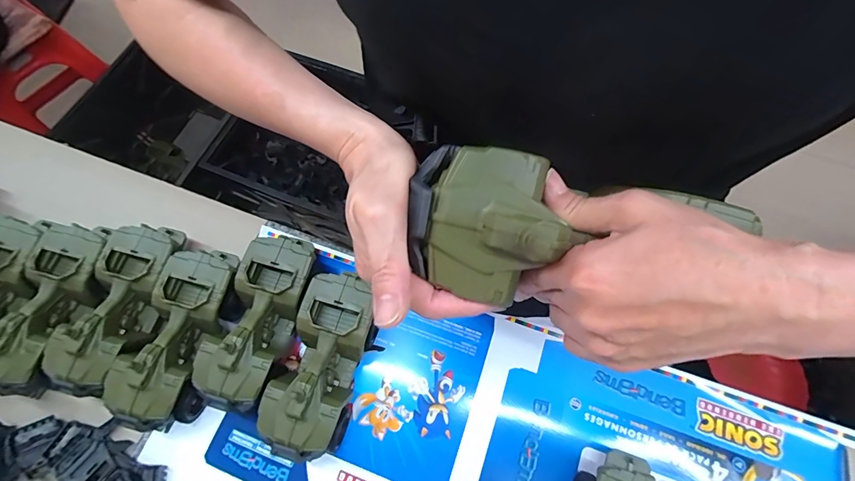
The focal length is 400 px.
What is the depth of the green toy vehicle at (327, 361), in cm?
42.9
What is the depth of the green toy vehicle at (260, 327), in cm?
44.7
